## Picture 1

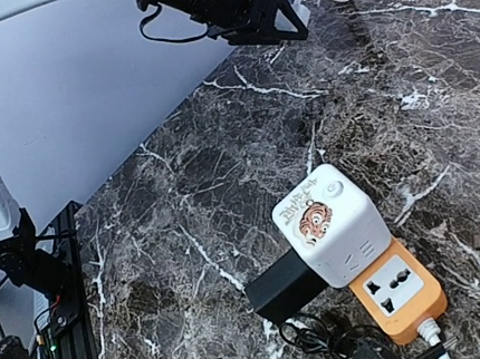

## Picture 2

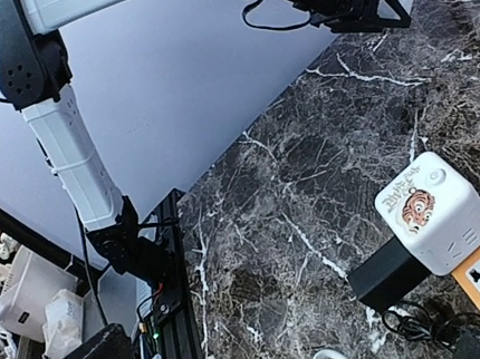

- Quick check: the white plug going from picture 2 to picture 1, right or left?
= left
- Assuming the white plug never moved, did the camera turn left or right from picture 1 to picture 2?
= left
